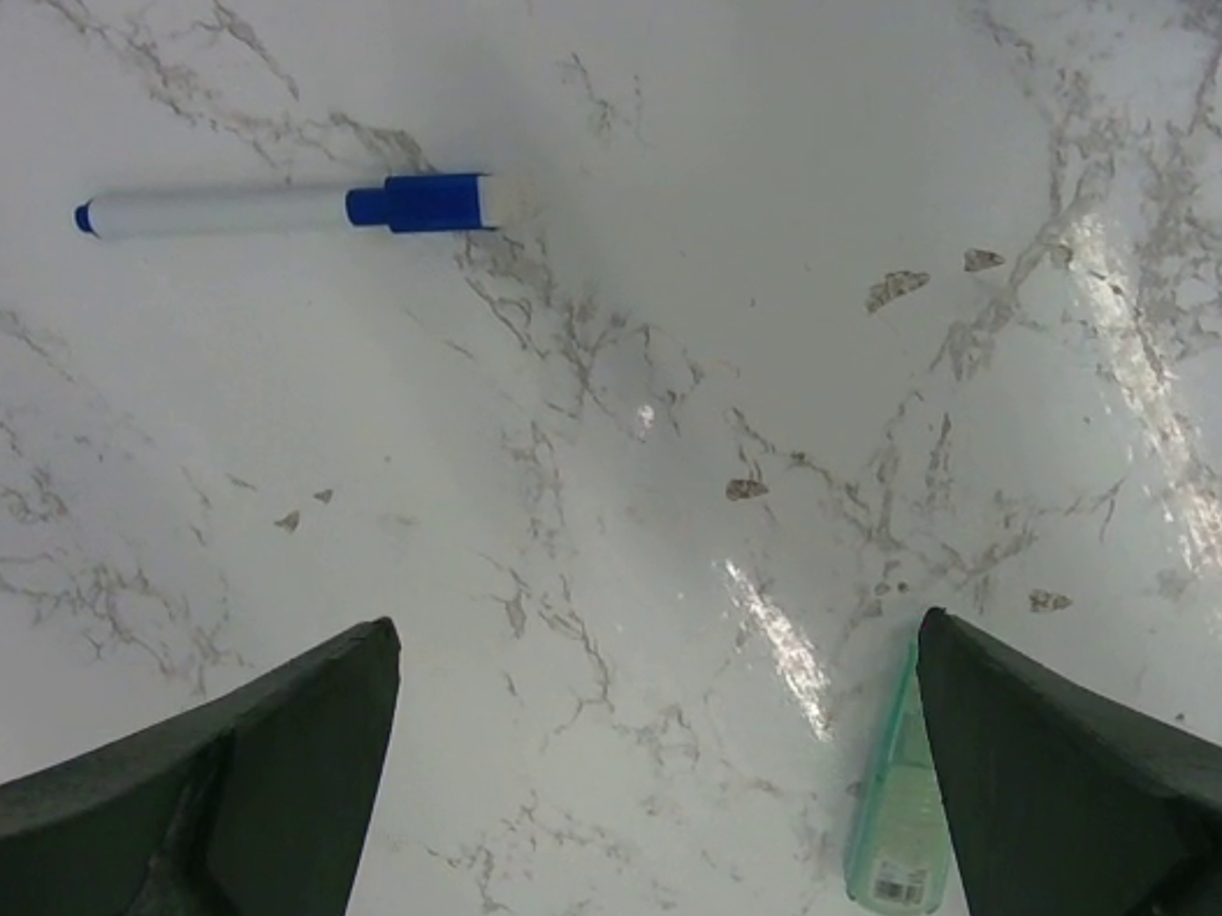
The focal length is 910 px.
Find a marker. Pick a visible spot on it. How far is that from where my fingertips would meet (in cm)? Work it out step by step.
Where the fingertips would meet: at (654, 637), depth ≈ 14.9 cm
Marker: at (411, 205), depth ≈ 21.2 cm
Ahead = object depth - fingertip depth = 21.2 - 14.9 = 6.3 cm
Right of the fingertips ≈ -5.8 cm
Down from the fingertips ≈ -9.3 cm
Distance = sqrt(ahead^2 + right^2 + down^2) = sqrt(6.3^2 + (-5.8)^2 + (-9.3)^2) = 12.6 cm
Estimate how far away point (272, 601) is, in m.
0.258
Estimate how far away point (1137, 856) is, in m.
0.080
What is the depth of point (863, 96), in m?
0.209
